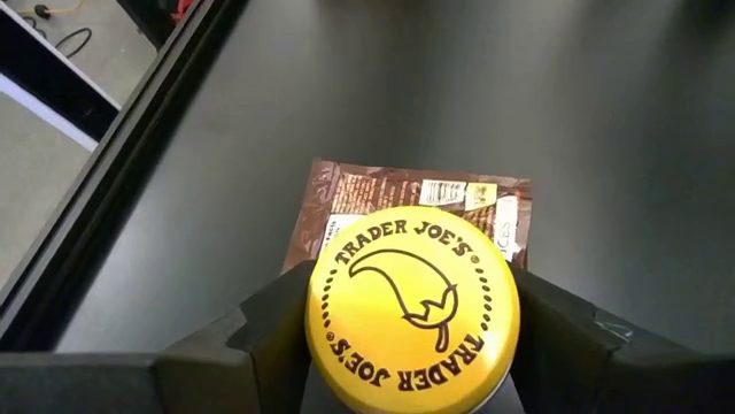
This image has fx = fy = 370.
1. Give me the depth of the spot at [30, 161]. Use mm. Answer in JSON.
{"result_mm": 1463}
2. Estimate how far from the lens the spot at [479, 54] is. Use mm. Answer in JSON.
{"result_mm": 248}
3. Ranking the spot at [534, 263] and the spot at [32, 232] by distance from the camera, which comes out farther? Answer in JSON.
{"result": "spot at [32, 232]"}
4. What's the camera's distance to the spot at [645, 56]? Use mm. Answer in JSON.
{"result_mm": 227}
